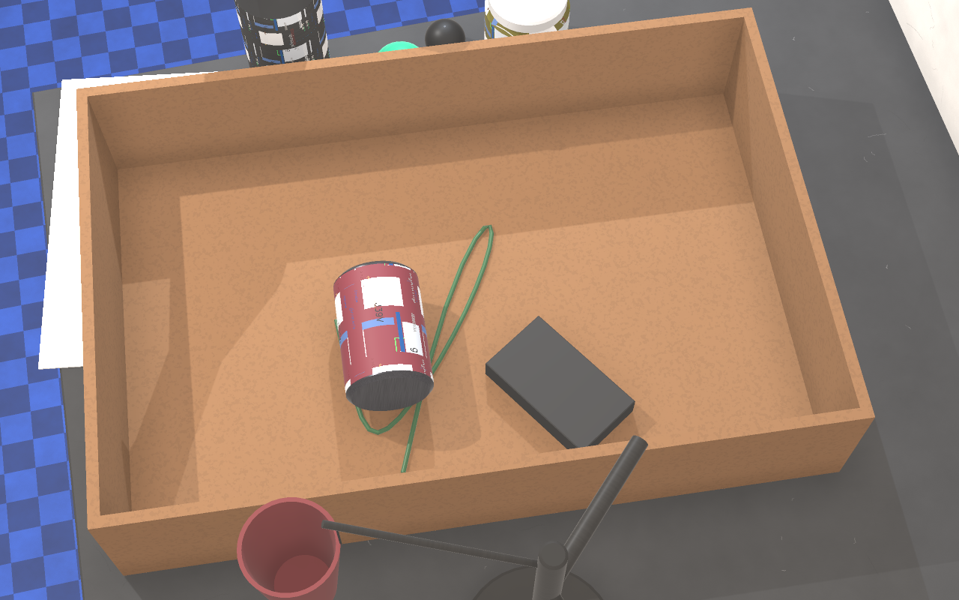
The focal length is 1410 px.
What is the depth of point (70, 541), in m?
2.045
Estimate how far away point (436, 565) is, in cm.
115.5
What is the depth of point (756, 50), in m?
1.243
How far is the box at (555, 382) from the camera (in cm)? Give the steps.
Actual span ≈ 11.7 cm
Edge pixels: (510, 341), (609, 432)
Apparent span = sqrt((609 - 510)^2 + (432 - 341)^2) = 134 px
Distance = focal length * actual span / apparent span = 1410 * 11.7 / 134 = 123.1 cm
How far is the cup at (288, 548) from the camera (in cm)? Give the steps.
Actual span ≈ 6.8 cm
Edge pixels: (237, 548), (339, 548)
Apparent span = 339 - 237 = 102 px
Distance = focal length * actual span / apparent span = 1410 * 6.8 / 102 = 94.0 cm
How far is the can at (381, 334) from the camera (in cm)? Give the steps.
Actual span ≈ 12.6 cm
Edge pixels: (371, 262), (392, 410)
Apparent span = sqrt((392 - 371)^2 + (410 - 262)^2) = 149 px
Distance = focal length * actual span / apparent span = 1410 * 12.6 / 149 = 119.2 cm
